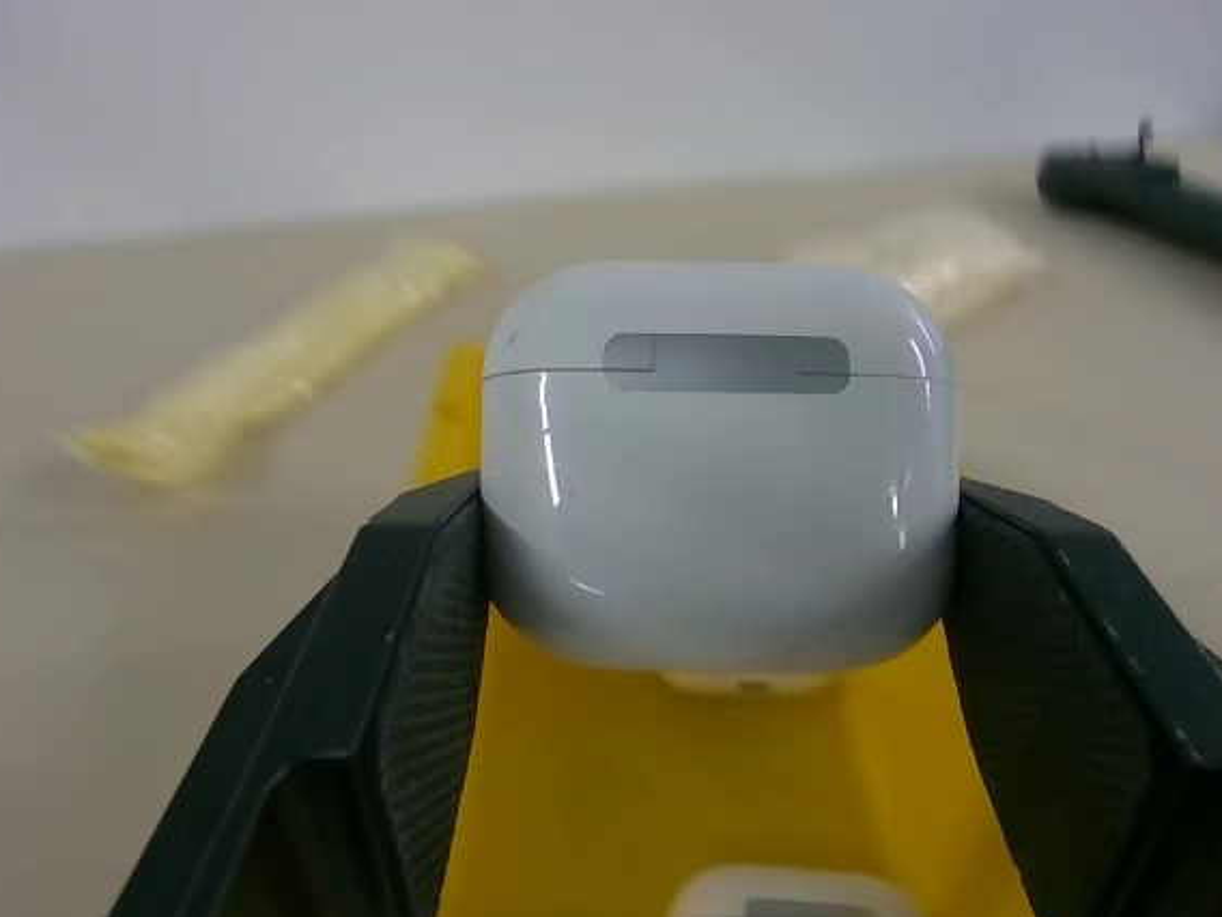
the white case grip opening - 5.0 cm
